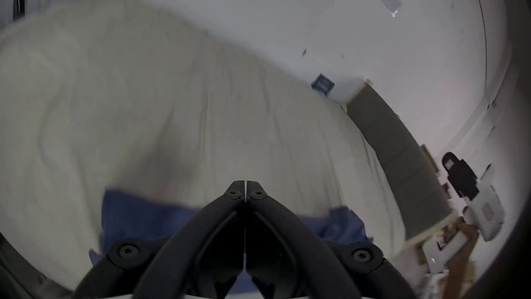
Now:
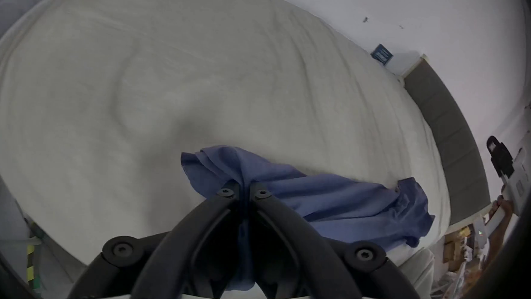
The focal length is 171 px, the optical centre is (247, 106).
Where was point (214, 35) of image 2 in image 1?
[123, 78]
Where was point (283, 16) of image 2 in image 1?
[208, 54]
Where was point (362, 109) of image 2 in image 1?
[276, 144]
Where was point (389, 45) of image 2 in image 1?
[331, 74]
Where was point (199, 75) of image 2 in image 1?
[99, 116]
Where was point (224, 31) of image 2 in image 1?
[135, 74]
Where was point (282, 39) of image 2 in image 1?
[193, 79]
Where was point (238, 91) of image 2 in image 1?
[128, 131]
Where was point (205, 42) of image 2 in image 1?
[113, 85]
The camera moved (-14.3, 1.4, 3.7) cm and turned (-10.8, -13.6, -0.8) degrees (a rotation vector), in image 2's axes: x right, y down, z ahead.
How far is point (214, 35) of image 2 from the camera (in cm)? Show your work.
Same point in image 1: (123, 78)
Lens distortion: too large to triangulate
Estimated depth: about 35.2 cm
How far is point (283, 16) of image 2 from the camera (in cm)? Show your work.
Same point in image 1: (208, 54)
Lens distortion: too large to triangulate
Estimated depth: about 61.9 cm
